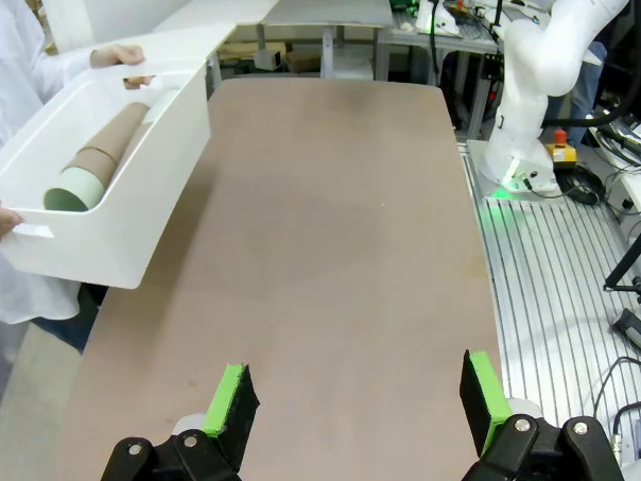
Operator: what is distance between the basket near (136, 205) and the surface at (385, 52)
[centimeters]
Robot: 187.1 centimeters
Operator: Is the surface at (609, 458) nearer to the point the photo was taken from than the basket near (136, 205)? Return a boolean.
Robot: true
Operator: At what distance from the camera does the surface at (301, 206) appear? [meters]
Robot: 0.672 meters
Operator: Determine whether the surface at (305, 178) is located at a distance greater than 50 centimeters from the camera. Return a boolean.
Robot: true
